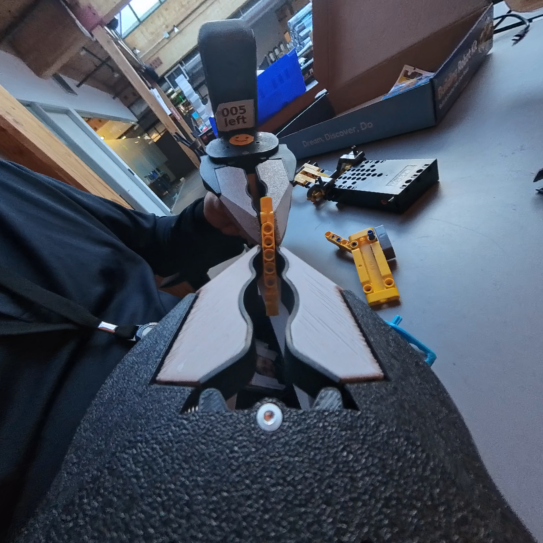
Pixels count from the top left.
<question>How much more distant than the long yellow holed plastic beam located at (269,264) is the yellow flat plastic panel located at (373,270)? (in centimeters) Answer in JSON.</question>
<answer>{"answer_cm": 6.3}</answer>
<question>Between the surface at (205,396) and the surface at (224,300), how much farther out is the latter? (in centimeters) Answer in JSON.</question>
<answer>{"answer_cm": 3.4}</answer>
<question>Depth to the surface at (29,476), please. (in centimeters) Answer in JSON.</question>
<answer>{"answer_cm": 15.9}</answer>
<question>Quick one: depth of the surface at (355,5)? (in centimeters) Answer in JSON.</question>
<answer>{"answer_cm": 48.8}</answer>
